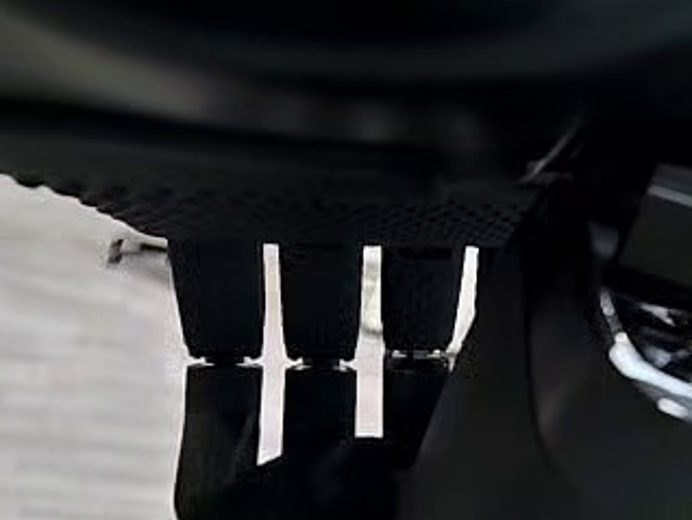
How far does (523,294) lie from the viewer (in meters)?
0.071

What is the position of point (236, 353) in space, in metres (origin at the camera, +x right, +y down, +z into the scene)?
(-0.025, 0.021, 0.146)

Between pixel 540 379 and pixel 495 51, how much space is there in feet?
0.103

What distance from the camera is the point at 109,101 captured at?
62 millimetres

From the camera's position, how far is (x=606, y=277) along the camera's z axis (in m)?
0.067

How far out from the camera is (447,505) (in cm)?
7.5

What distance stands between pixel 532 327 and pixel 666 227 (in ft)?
0.052

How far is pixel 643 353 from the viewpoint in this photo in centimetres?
6.3

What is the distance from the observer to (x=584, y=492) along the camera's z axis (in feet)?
0.206

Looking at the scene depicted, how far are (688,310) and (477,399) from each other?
2.4 centimetres

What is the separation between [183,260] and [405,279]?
0.147ft

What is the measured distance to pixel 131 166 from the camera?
0.236 feet

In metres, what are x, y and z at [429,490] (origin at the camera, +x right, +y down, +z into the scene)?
(0.011, 0.029, 0.080)

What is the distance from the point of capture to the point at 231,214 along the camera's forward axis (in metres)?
0.103

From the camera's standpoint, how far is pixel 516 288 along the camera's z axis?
0.238 ft

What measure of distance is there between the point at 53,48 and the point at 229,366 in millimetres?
97

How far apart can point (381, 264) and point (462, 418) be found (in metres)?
0.063

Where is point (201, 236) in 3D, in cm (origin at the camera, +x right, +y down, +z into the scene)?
(-2.4, -0.4, 11.3)
